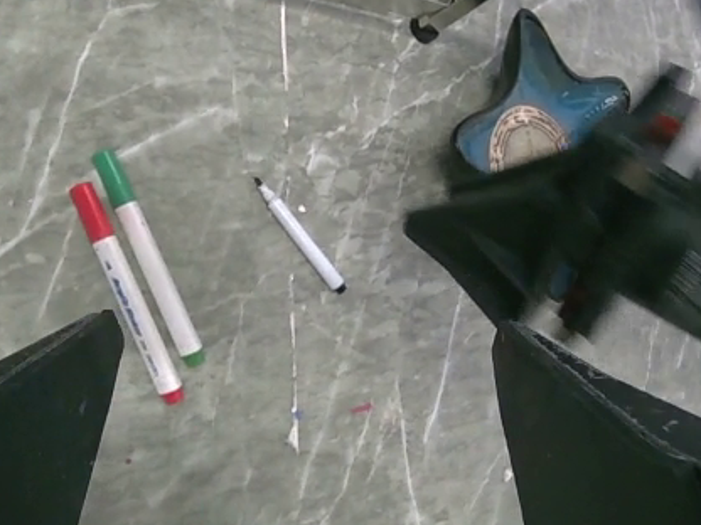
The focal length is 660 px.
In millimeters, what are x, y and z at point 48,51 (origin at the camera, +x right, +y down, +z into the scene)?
(-158, -111, 338)

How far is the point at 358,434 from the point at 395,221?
0.144 meters

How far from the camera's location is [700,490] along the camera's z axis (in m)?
0.067

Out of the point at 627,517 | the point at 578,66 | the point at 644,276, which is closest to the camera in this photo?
the point at 627,517

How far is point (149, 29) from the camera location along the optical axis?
0.371 meters

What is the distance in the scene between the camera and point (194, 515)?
0.349 metres

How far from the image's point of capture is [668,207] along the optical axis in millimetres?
235

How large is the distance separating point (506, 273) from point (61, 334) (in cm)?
19.5

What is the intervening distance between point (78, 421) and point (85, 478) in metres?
0.013

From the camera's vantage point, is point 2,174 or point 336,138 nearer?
point 2,174

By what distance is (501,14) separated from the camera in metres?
0.547

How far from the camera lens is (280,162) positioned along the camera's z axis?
0.408m

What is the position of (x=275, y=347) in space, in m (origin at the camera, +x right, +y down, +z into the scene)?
(-0.044, 0.050, 0.389)

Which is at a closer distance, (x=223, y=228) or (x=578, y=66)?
(x=223, y=228)

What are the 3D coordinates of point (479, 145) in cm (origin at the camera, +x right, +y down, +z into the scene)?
(9.5, -8.7, 48.9)

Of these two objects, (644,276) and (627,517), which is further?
(644,276)

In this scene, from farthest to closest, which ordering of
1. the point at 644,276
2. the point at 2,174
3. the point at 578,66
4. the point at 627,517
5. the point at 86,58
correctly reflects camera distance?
the point at 578,66 > the point at 86,58 > the point at 2,174 > the point at 644,276 > the point at 627,517

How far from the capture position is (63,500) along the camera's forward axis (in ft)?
0.387

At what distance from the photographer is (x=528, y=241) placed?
0.887 feet

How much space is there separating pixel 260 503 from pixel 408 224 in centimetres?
18.2

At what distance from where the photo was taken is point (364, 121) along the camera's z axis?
0.450 metres

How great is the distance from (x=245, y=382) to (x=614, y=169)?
0.768 feet

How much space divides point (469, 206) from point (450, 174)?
0.691ft
